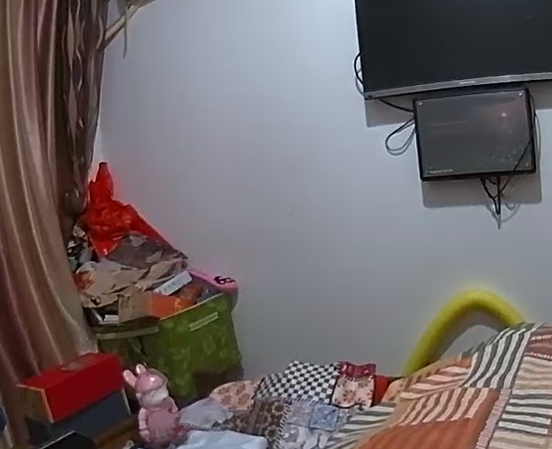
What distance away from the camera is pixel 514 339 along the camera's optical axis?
0.918 metres

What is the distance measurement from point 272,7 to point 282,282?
112.4 centimetres

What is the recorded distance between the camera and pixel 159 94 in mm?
2313

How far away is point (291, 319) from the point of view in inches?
82.06

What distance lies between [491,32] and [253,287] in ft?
4.403

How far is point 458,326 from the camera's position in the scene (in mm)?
1739

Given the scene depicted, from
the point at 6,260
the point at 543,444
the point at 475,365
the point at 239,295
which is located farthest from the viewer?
the point at 239,295

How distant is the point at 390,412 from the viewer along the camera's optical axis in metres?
0.868

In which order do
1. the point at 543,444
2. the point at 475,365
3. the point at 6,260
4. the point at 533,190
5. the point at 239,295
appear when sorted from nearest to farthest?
the point at 543,444, the point at 475,365, the point at 533,190, the point at 6,260, the point at 239,295

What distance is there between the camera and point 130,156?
95.23 inches

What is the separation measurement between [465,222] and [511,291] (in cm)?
29.1

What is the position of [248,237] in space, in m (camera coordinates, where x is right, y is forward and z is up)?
(-0.114, 2.143, -0.051)

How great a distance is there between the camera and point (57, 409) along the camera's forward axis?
1.182 metres

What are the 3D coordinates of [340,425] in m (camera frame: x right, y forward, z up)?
(0.148, 1.199, -0.488)

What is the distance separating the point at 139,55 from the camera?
7.749 ft

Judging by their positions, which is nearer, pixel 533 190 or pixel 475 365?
pixel 475 365

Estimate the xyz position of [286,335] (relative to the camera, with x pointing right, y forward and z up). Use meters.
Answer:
(0.037, 2.104, -0.449)

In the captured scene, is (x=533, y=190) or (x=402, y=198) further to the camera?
(x=402, y=198)

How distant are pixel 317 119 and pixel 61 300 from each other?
118.9cm

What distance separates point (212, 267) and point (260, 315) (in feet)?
0.994

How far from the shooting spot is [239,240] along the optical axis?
2162 millimetres

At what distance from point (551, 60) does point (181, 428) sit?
1.564 m

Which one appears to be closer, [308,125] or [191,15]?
[308,125]
